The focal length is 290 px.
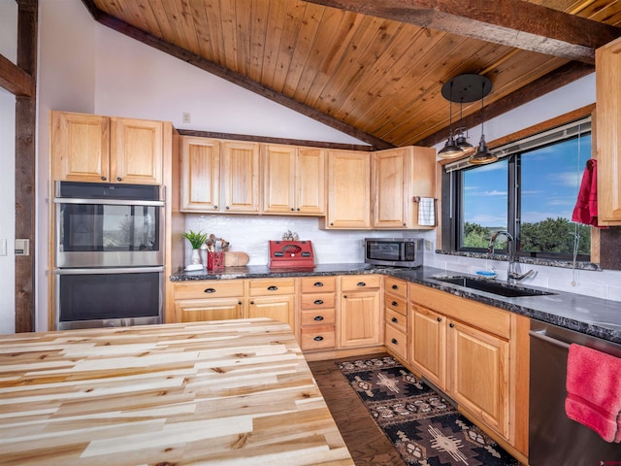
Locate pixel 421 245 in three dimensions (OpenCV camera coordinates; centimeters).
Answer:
(120, 13, 316)

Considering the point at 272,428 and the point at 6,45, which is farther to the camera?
the point at 6,45

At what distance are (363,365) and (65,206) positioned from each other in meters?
2.79

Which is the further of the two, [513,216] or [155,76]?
[155,76]

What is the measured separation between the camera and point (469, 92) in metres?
2.30

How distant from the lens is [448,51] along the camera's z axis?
197cm

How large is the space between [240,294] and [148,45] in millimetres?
2739

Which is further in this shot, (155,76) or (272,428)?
(155,76)

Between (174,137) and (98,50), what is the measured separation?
1.35m

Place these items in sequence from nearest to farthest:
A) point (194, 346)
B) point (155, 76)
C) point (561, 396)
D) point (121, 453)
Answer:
point (121, 453) → point (194, 346) → point (561, 396) → point (155, 76)

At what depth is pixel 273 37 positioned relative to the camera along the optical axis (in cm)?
235

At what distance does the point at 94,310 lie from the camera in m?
2.25

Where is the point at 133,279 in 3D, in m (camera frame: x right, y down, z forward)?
(-1.41, 0.37, 2.32)

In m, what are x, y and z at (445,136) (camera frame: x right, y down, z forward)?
(1.36, -0.97, 2.94)

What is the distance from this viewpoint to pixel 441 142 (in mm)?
3062

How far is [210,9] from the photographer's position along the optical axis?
229cm

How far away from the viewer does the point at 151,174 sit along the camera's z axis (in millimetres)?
2422

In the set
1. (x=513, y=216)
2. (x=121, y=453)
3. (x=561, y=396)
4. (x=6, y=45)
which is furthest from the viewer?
(x=513, y=216)

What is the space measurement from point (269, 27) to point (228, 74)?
1064mm

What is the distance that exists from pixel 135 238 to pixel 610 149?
3.02 m

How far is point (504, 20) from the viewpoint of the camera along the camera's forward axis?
55.6 inches

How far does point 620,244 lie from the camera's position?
1.63m

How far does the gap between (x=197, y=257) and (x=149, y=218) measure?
633 mm
